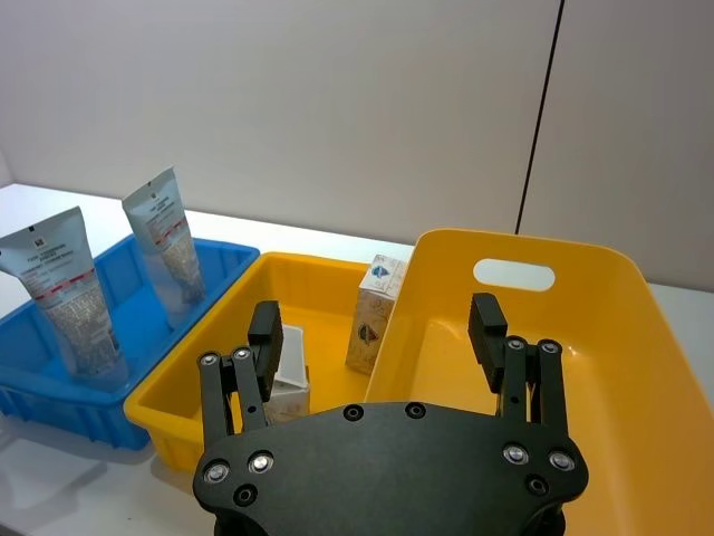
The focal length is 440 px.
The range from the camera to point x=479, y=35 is 48.1 cm.
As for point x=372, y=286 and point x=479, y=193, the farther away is point x=479, y=193.
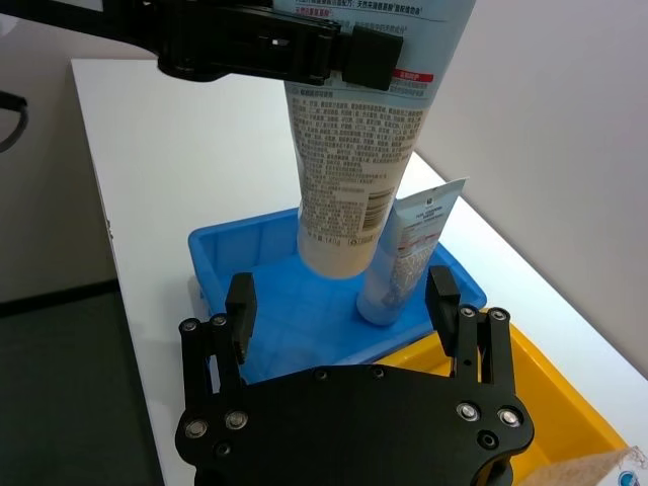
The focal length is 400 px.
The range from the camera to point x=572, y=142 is 49.9 cm.
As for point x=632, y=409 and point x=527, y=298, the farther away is point x=527, y=298.
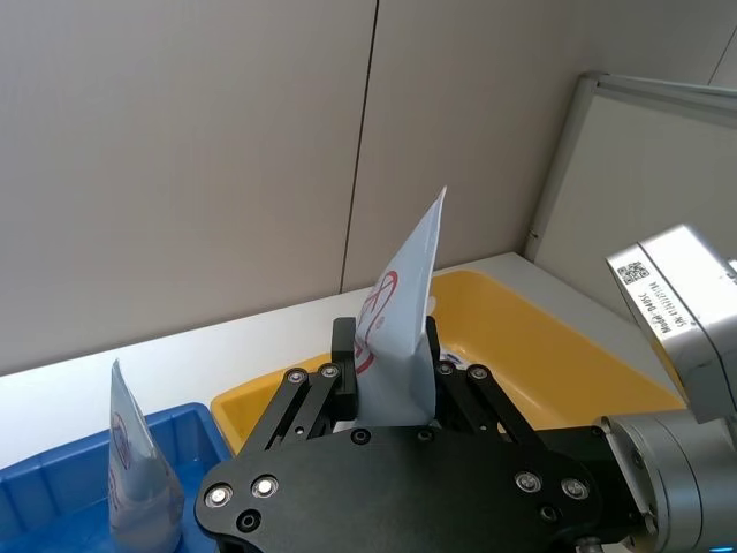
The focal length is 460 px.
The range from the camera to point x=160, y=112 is 46.0 cm.
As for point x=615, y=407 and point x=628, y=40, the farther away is point x=628, y=40.
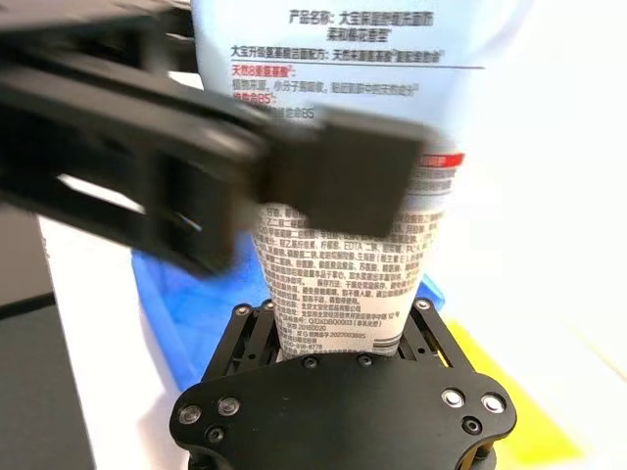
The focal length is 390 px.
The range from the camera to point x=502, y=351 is 42.4 cm.
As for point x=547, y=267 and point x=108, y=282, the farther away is point x=547, y=267.
